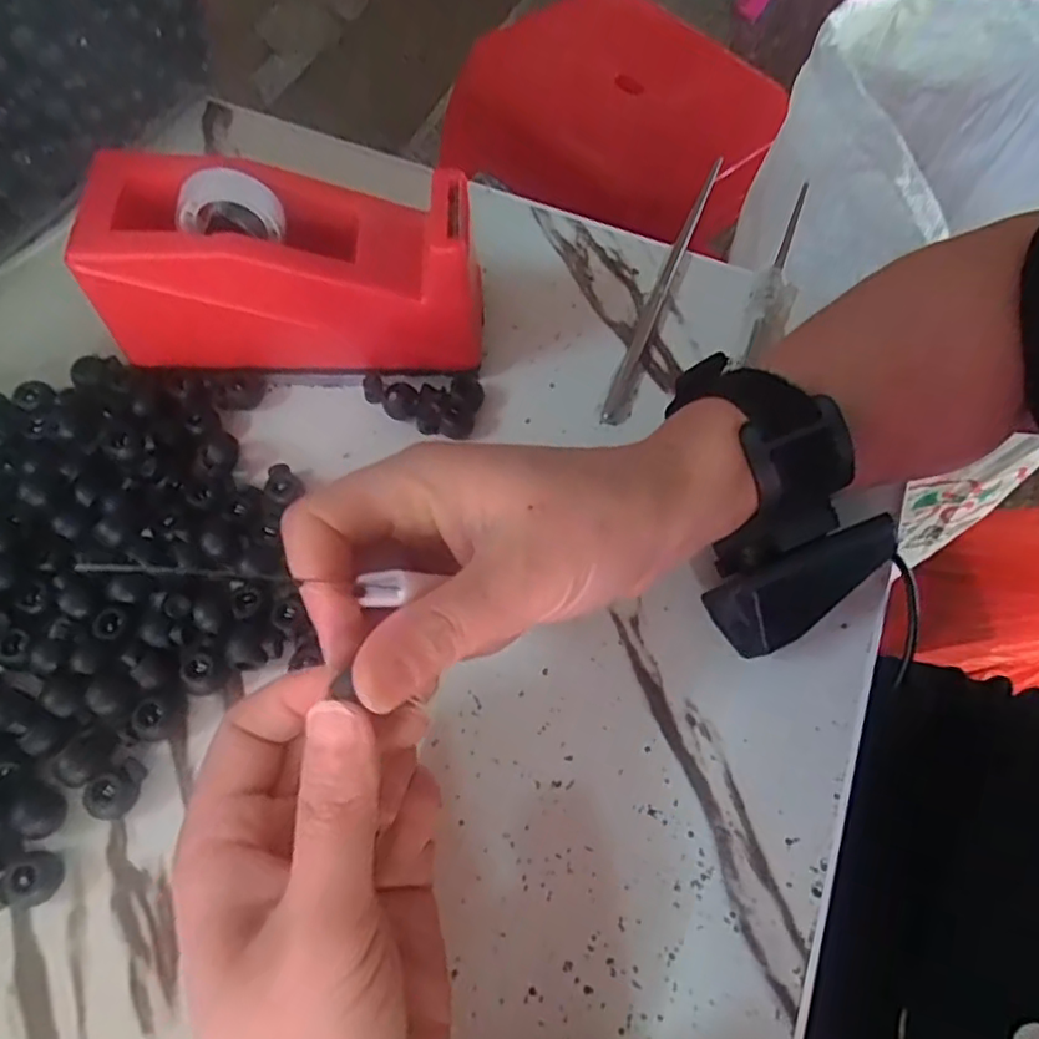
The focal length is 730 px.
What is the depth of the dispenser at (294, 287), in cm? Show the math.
Endpoints: (64, 255), (480, 274)
Actual size ≈ 17.2 cm
Size in the image = √((480 − 64)² + (274 − 255)²) = 416 px
Distance = focal length × actual size / size in the image = 730 × 17.2 / 416 = 30.2 cm
